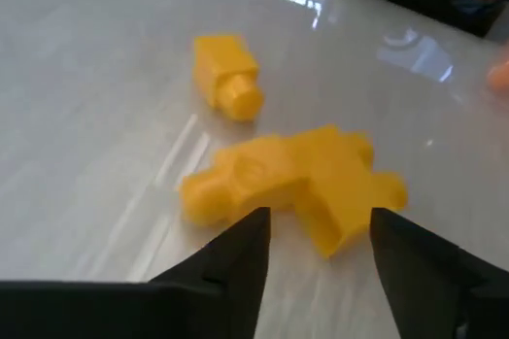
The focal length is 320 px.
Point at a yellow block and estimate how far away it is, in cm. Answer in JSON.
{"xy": [224, 63], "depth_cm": 19.6}
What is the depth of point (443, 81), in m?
0.32
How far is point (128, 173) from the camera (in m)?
0.17
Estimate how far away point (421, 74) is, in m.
0.31
